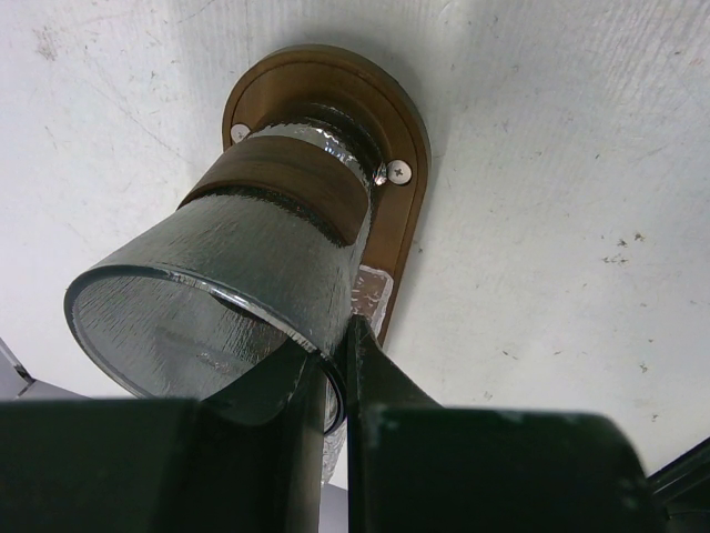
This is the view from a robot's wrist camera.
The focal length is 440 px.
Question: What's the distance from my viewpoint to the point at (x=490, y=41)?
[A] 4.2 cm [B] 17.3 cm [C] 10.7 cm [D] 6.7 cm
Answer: B

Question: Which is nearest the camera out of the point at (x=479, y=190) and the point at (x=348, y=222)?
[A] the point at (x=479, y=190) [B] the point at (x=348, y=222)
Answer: B

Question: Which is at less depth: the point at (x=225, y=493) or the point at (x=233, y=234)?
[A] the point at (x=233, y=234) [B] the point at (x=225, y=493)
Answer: B

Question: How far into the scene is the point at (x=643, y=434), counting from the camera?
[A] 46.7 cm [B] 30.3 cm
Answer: B

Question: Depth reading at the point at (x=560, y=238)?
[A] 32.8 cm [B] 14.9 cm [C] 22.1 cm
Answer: C

